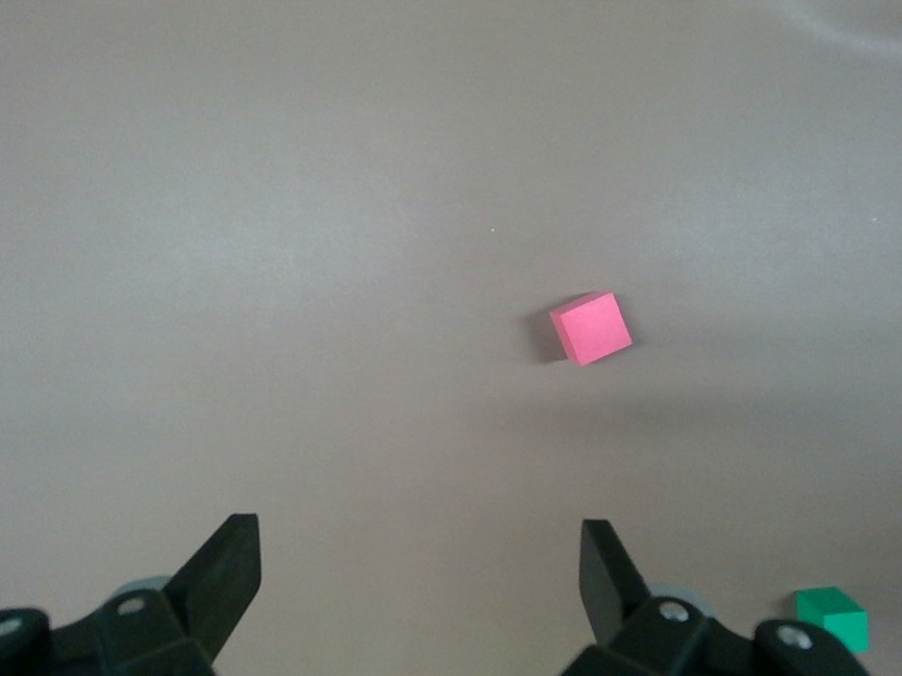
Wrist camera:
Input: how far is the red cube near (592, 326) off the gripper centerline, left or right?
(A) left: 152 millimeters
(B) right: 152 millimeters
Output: (B) right: 152 millimeters
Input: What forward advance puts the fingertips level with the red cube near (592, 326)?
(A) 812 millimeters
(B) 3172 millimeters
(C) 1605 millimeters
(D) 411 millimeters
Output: (D) 411 millimeters
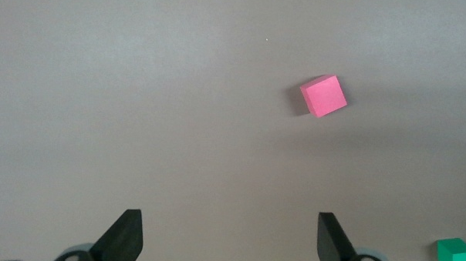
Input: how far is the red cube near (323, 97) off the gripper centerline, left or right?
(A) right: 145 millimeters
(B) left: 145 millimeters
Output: (A) right: 145 millimeters
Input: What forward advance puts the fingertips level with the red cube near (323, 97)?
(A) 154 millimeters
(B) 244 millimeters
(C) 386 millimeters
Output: (C) 386 millimeters
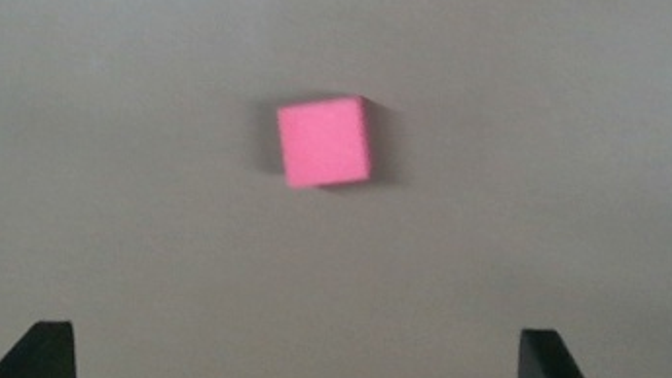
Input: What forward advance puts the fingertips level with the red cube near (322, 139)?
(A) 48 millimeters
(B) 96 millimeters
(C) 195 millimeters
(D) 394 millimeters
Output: (D) 394 millimeters
